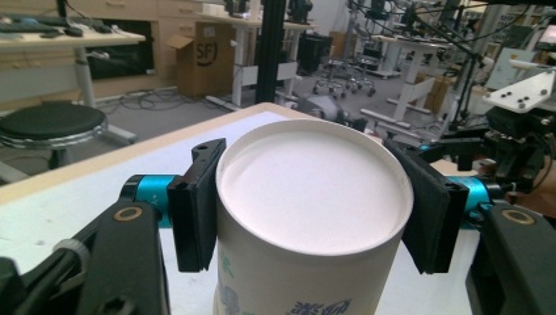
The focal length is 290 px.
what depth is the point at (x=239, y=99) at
2.45 m
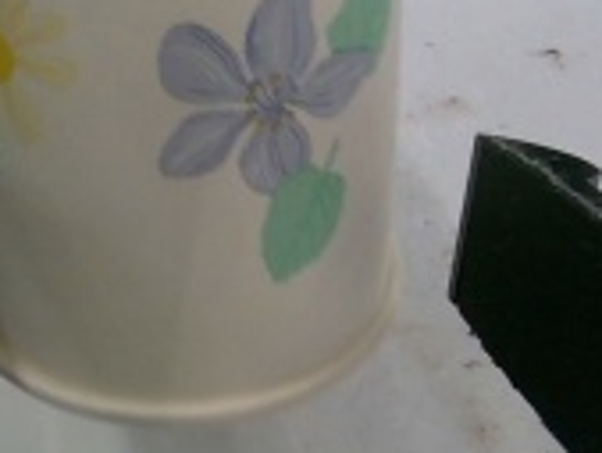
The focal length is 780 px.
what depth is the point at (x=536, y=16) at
0.34 m
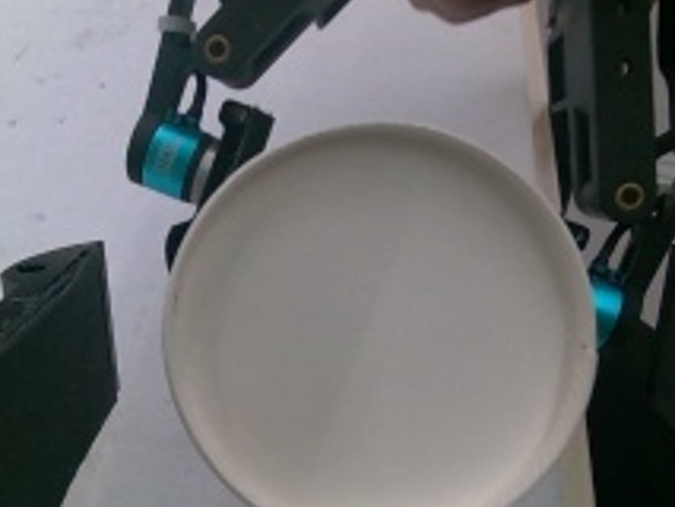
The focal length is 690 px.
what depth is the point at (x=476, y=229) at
0.10 m
